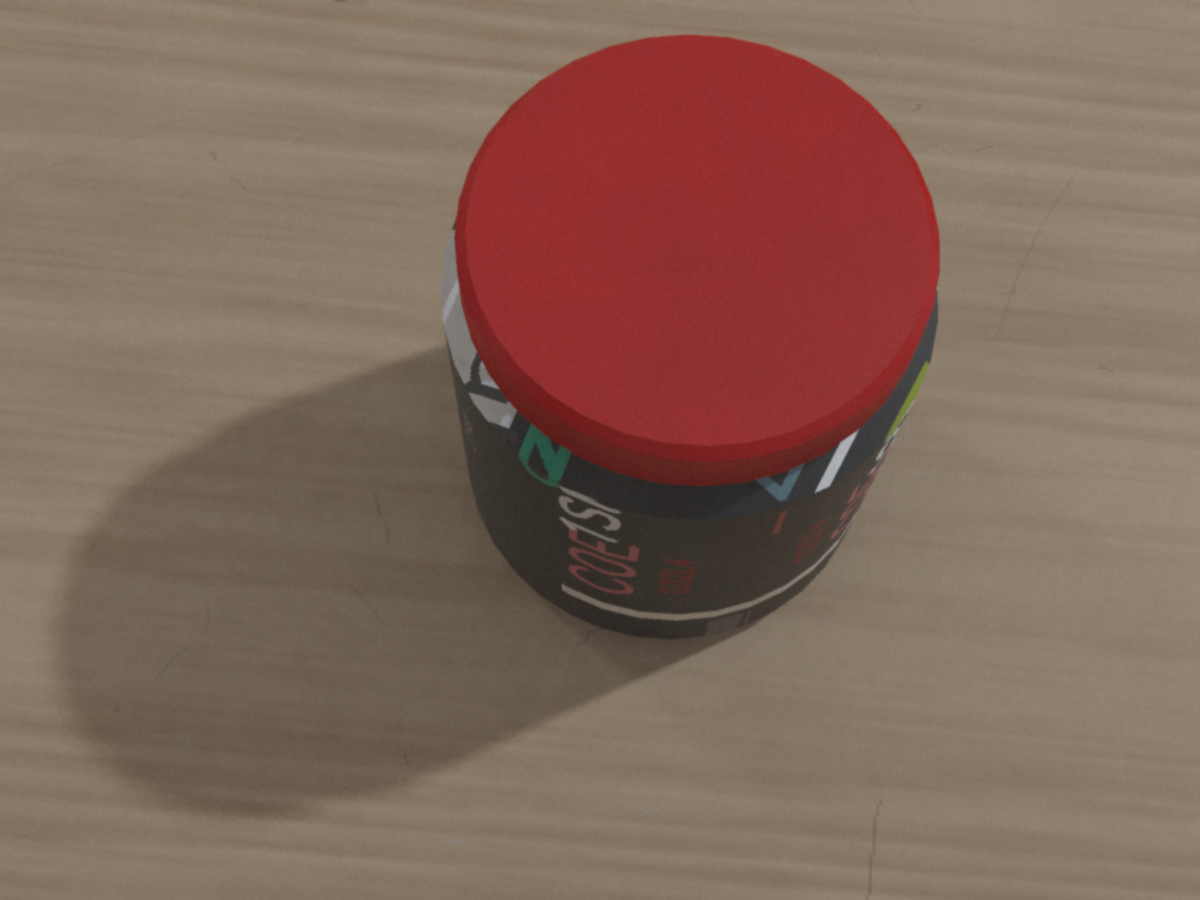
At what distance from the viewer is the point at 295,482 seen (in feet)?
1.166

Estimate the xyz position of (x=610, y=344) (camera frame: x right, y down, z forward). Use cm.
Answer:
(0.2, -1.7, 25.4)

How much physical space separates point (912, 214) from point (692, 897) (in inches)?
5.87

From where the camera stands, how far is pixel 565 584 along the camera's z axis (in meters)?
0.320

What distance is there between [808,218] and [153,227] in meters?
0.185

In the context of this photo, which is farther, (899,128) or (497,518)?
(899,128)

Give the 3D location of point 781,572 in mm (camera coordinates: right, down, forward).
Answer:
(36, 24, 309)

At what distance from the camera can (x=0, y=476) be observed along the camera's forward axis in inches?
13.96

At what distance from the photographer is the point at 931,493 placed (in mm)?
357

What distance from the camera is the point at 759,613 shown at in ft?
1.098

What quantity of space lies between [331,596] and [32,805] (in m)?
0.075

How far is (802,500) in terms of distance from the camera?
267mm

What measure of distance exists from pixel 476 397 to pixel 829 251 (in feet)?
0.215

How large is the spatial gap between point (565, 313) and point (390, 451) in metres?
0.113

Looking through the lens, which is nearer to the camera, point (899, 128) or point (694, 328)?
point (694, 328)

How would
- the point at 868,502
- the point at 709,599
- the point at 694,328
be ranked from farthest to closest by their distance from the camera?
the point at 868,502
the point at 709,599
the point at 694,328

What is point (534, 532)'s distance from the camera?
0.302m

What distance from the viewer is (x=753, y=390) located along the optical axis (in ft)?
0.826

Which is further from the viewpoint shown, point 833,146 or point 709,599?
point 709,599

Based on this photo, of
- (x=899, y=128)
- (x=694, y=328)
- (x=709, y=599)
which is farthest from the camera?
(x=899, y=128)

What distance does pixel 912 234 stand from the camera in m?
0.263

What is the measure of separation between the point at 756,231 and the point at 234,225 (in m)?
0.166

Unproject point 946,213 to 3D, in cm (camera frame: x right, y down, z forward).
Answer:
(8.6, -5.9, 38.5)
